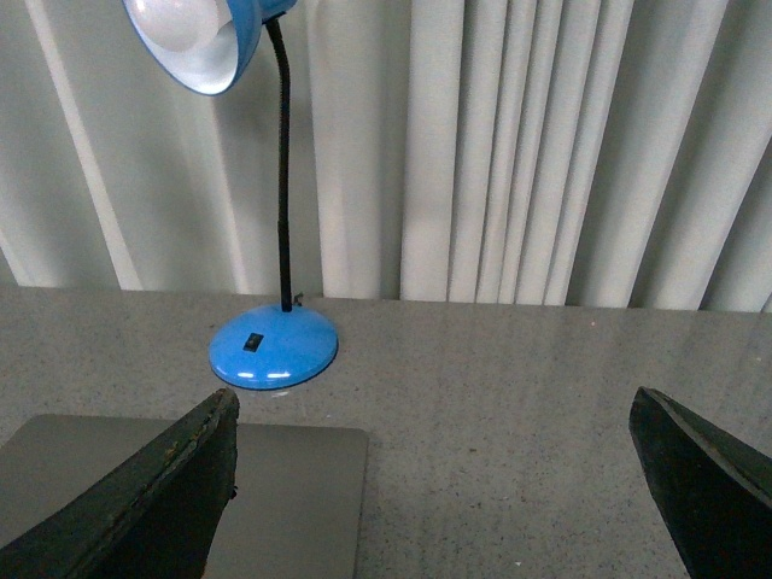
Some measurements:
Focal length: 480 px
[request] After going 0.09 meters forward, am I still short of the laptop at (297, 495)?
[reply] yes
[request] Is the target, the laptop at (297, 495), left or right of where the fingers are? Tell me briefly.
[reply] Going by the photo, left.
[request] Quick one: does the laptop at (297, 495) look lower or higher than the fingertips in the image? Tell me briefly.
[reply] The laptop at (297, 495) is lower in the image.
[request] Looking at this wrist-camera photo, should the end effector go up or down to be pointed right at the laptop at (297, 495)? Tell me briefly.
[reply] Should be down.
